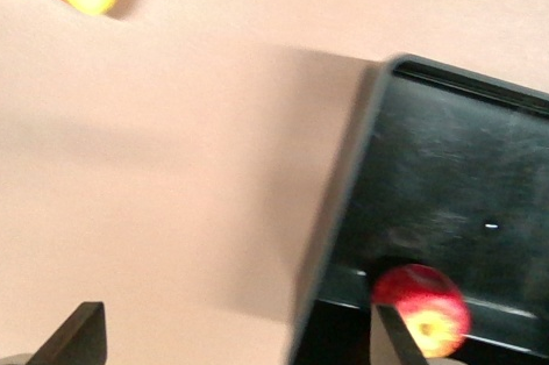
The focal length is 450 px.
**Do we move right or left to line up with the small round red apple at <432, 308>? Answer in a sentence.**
Relative to the end effector, the small round red apple at <432, 308> falls on the right.

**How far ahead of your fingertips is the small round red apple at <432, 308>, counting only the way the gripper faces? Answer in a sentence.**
Measured along the approach axis, the fingertips are short of the small round red apple at <432, 308> by 0.178 m.

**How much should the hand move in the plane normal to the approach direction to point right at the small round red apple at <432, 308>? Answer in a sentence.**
To center the small round red apple at <432, 308> on the tool axis, the gripper moves 0.138 m right and 0.071 m down.

